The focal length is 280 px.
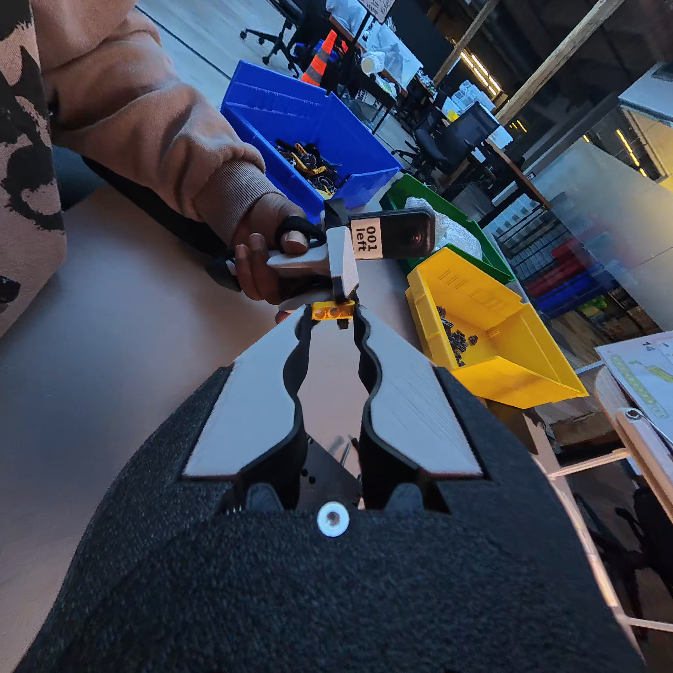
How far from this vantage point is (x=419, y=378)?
0.293 ft

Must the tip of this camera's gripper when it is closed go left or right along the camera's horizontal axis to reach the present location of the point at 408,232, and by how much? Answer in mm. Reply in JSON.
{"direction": "right", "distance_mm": 68}

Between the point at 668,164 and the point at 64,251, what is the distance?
602.8 cm

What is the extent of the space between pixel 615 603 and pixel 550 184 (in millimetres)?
6362

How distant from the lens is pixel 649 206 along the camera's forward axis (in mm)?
3503

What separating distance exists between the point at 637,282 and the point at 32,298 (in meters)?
4.96

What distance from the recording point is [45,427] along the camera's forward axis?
16.3 cm

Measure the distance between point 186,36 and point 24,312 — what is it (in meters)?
3.28

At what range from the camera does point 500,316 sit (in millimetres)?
610

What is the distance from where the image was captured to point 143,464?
0.06 m

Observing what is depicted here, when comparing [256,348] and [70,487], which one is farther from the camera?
[70,487]

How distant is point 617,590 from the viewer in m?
1.55

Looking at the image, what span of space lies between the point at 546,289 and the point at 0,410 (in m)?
5.60

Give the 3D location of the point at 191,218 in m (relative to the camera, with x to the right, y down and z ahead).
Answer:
(-0.144, -0.117, 0.280)

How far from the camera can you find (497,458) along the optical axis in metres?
0.07

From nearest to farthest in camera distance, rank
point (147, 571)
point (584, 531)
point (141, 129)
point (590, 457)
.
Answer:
point (147, 571), point (141, 129), point (584, 531), point (590, 457)

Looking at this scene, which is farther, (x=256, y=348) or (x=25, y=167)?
(x=25, y=167)

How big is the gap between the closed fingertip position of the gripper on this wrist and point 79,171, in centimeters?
29.4

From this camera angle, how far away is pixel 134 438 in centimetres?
18.4

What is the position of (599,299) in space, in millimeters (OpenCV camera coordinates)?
(4401, -618, 4718)

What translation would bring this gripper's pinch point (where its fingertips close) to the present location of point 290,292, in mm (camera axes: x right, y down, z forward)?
(-39, -23, 88)

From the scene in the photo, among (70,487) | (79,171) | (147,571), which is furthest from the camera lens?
(79,171)

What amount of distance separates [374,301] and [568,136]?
6.92 meters

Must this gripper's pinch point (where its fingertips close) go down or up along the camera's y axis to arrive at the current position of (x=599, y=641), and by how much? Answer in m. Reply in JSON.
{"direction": "down", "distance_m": 0.059}

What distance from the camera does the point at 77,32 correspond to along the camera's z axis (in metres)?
0.19

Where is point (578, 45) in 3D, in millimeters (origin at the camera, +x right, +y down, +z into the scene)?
(3224, -3888, 3767)

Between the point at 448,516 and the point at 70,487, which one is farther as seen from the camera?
the point at 70,487
